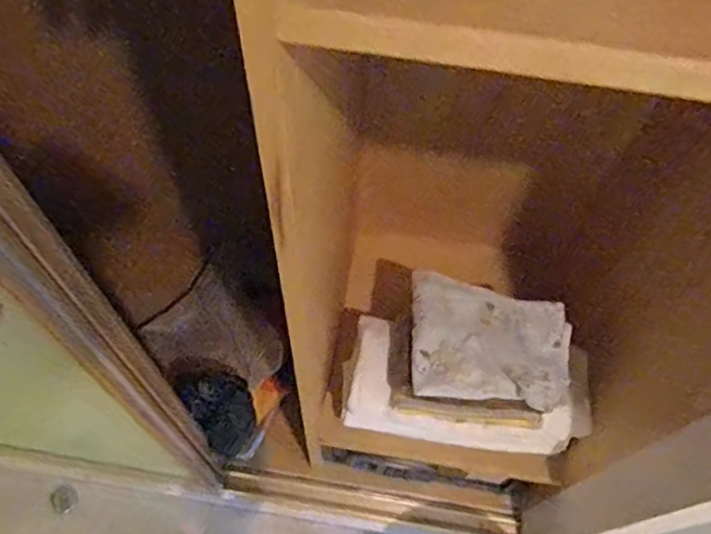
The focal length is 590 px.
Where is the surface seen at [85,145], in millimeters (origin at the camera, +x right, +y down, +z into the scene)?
(-360, -162, 788)

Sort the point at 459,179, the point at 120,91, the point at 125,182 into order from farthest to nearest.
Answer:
the point at 459,179
the point at 125,182
the point at 120,91

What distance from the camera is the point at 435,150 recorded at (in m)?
1.103

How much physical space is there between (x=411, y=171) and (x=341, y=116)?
187mm

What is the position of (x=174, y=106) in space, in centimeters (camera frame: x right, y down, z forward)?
(-25.4, -22.5, 82.7)

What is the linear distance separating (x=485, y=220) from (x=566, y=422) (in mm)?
395

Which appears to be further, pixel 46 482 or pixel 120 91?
pixel 46 482

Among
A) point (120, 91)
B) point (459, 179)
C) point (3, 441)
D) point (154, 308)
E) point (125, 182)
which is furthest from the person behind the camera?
point (3, 441)

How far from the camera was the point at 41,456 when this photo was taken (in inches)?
48.58

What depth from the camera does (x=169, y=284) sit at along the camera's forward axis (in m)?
0.955

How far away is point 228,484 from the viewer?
3.888 feet

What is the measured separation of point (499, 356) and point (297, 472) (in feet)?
1.887

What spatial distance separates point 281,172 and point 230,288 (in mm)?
221

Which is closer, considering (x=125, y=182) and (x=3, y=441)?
(x=125, y=182)

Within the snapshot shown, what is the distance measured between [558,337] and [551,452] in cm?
25.4

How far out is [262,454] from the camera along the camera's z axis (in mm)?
1217

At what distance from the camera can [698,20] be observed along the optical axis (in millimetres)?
408

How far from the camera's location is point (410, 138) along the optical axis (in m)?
1.107

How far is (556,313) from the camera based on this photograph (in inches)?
33.03

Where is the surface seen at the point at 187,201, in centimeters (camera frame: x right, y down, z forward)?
(-26.1, -10.1, 91.4)

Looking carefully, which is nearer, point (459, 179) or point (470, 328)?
point (470, 328)

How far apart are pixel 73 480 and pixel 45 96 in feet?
2.886

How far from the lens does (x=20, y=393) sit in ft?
3.972
